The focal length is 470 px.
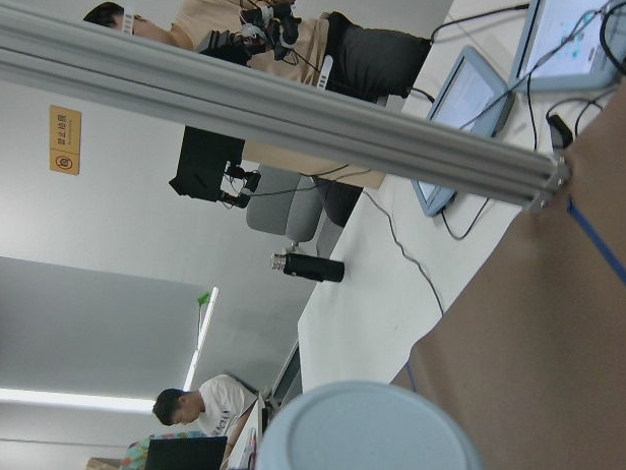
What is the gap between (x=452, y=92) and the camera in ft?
3.210

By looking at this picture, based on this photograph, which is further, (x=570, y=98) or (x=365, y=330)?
(x=365, y=330)

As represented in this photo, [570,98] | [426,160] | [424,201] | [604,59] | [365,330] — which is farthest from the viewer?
[365,330]

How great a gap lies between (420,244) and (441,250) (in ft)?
0.292

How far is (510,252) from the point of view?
62.2 cm

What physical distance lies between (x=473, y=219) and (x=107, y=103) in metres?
0.680

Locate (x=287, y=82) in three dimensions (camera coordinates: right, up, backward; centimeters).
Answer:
(-2.5, 14.7, -45.4)

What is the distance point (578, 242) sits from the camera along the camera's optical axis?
0.523m

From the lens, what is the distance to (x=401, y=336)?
1060mm

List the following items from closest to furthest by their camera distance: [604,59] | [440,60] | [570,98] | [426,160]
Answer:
[426,160] < [604,59] < [570,98] < [440,60]

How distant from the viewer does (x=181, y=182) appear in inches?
49.44

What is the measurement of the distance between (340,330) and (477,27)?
87.4cm

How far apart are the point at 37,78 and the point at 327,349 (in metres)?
1.210

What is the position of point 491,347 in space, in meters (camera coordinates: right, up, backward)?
(0.238, -0.150, -0.628)

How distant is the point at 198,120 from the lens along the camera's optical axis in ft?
1.475

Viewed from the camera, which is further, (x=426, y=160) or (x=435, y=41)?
(x=435, y=41)

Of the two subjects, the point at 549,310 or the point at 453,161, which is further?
the point at 549,310

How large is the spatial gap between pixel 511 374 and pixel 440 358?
15.4cm

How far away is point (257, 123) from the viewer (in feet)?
1.493

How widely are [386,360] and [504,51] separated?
707 mm

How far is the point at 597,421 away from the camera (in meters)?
0.464

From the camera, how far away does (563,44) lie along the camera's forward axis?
27.40 inches

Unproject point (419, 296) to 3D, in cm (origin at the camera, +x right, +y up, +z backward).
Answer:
(23.1, -13.4, -102.4)
